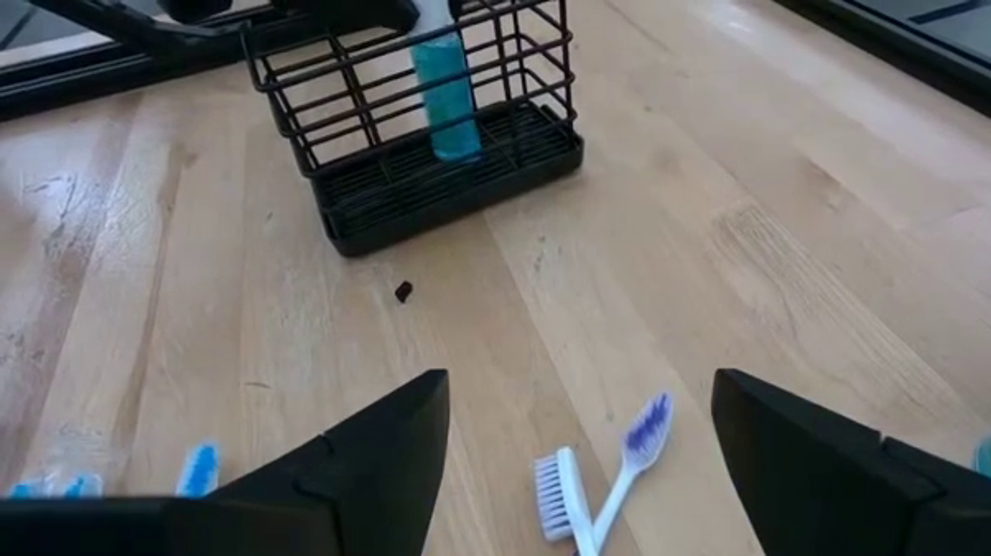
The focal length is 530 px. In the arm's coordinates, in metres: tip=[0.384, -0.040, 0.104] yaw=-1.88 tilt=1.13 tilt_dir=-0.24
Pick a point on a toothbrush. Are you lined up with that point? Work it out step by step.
Toothbrush: pixel (557, 477)
Where the gripper would land if lowered straight down: (602, 549)
Error right in the picture ≈ -0.014 m
Error up in the picture ≈ 0.025 m
Picture right, in the arm's axes = (cos(yaw), sin(yaw)) = (cos(-1.88), sin(-1.88)) = (-0.304, -0.953)
Picture up, in the arm's axes = (-sin(yaw), cos(yaw)) = (0.953, -0.304)
Move = error right × picture right + error up × picture up = -0.014 × (-0.304, -0.953) + 0.025 × (0.953, -0.304) = (0.028, 0.006) m
Target = tip + move = (0.384, -0.040) + (0.028, 0.006) = (0.412, -0.034) m
Length of the move = √(0.028² + 0.006²) = 0.029 m
Lined up (within 0.02 m)? 0.029 ≥ 0.02, so no
